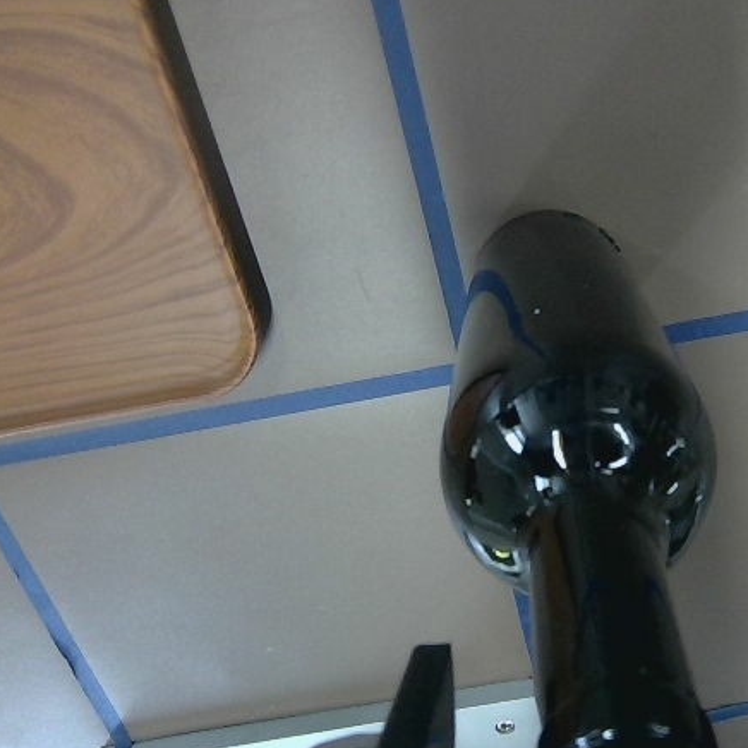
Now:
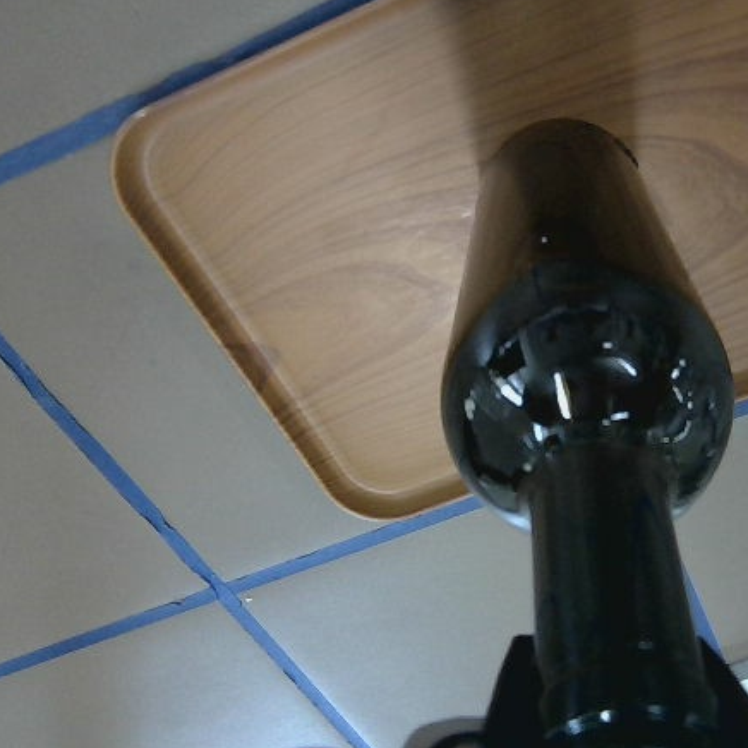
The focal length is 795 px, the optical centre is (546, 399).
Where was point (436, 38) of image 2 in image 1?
out of view
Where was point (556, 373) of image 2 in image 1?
moved
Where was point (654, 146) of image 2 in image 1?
out of view
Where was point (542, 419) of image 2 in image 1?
moved
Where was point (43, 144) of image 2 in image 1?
out of view
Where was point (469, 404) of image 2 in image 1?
moved
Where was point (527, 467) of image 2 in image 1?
moved
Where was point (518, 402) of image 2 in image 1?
moved
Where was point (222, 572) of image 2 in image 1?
out of view
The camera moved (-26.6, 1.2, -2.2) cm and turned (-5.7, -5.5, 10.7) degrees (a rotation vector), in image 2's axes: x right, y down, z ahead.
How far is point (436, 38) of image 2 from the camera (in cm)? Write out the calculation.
Match in image 1: out of view, so can't triangulate
Depth: about 30.3 cm
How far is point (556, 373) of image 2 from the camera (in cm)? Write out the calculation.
Match in image 1: it moved, so can't triangulate
Depth: about 16.9 cm
